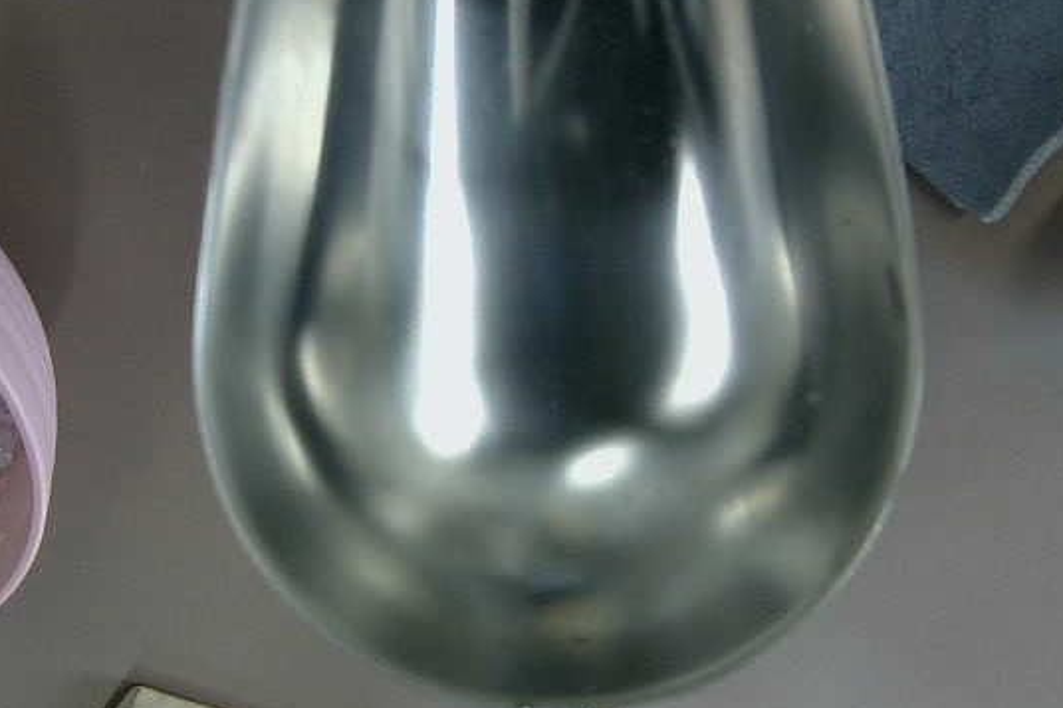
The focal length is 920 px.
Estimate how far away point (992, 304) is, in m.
0.368
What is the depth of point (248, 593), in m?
0.445
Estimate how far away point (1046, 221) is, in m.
0.347
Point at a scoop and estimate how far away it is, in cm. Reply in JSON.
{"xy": [560, 330], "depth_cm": 14.2}
